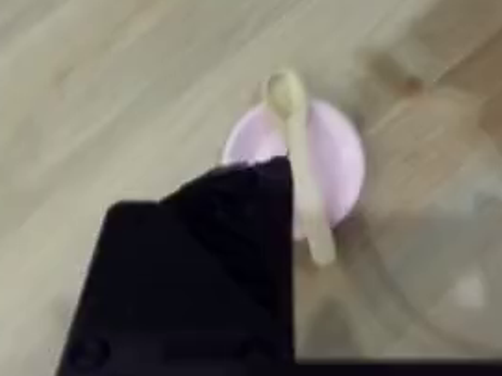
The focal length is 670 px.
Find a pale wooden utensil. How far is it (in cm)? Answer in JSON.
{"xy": [286, 97], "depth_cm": 38.0}
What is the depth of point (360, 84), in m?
0.400
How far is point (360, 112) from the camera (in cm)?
39.6
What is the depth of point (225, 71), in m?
0.401
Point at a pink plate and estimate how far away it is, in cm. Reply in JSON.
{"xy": [256, 139], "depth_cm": 38.4}
